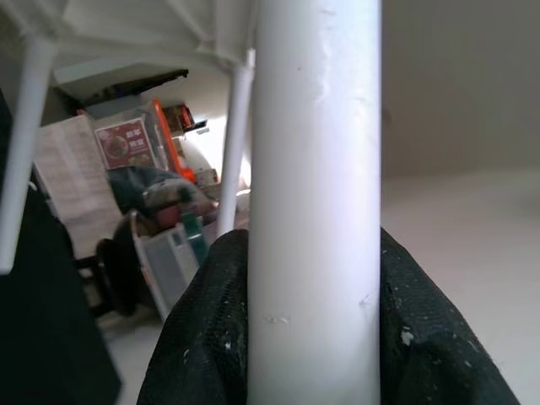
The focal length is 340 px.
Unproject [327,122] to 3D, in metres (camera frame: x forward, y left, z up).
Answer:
(0.063, -0.011, 0.014)

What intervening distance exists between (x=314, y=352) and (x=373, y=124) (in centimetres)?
4.4

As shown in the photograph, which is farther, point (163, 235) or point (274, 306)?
point (163, 235)

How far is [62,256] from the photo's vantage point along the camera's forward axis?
0.807 m

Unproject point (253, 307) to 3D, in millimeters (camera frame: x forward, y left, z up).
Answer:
(66, 3, -21)

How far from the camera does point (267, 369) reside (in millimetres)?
62

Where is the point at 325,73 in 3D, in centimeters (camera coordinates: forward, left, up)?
(6.3, -1.0, 2.3)

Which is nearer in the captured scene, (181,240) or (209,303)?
(209,303)

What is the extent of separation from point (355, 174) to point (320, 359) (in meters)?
0.034

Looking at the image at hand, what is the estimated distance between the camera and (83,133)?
49.03 inches

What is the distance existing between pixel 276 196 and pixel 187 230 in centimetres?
102.3

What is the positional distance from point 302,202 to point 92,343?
0.911 meters

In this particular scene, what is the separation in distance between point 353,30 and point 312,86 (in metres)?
0.013

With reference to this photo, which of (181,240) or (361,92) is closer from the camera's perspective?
(361,92)

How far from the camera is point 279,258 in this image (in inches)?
2.50

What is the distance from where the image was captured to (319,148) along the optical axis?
0.063 metres

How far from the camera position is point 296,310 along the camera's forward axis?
6.2 cm

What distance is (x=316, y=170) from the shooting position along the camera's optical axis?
63 millimetres

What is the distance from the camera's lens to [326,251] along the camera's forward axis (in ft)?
0.204

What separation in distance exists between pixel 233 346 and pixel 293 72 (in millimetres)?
51

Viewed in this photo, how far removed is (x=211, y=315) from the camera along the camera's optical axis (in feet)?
0.201
